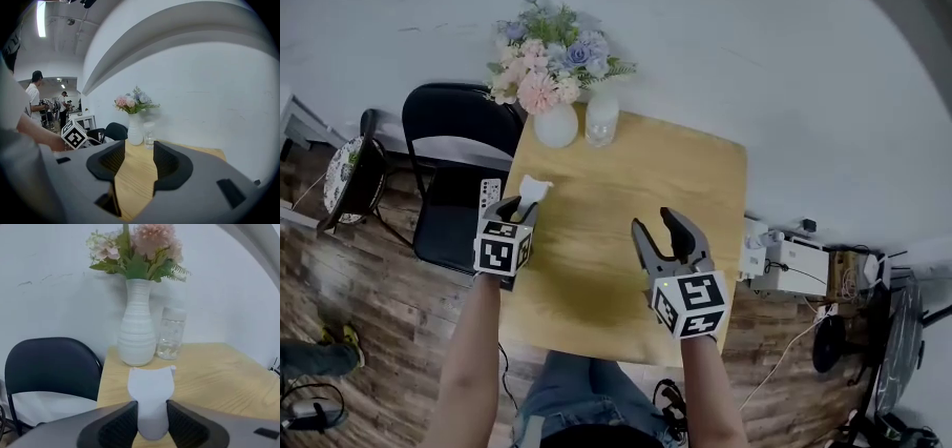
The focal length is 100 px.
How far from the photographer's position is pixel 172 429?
8.0 centimetres

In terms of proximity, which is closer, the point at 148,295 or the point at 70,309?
the point at 148,295

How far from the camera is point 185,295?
0.362 m

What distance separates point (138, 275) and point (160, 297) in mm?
175

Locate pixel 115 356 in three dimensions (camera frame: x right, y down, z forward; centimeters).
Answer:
(-7.4, 6.0, 30.1)

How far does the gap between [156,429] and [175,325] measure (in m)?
0.228

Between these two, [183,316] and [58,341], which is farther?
[58,341]

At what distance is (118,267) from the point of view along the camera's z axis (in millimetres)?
190

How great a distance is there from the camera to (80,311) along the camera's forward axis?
31.8cm

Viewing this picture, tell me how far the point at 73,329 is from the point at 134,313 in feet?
0.781

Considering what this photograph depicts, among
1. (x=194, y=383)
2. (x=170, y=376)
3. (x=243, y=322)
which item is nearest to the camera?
(x=170, y=376)

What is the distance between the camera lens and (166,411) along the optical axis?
0.313ft

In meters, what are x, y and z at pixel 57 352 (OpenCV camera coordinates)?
(-0.265, 0.046, 0.283)

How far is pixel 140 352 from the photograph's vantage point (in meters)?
0.237

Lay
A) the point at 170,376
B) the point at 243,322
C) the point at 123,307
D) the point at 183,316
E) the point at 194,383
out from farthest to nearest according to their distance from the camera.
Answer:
the point at 243,322 → the point at 123,307 → the point at 183,316 → the point at 194,383 → the point at 170,376

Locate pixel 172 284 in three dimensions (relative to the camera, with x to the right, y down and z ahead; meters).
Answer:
(0.112, -0.188, 0.344)

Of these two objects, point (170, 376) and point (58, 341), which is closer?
point (170, 376)

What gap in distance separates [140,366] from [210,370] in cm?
20.1

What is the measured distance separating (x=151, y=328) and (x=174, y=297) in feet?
0.638

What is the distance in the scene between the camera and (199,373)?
0.233 meters

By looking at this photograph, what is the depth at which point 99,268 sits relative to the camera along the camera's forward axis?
204 mm

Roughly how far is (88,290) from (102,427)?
35.3 cm

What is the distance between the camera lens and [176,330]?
26.3 centimetres
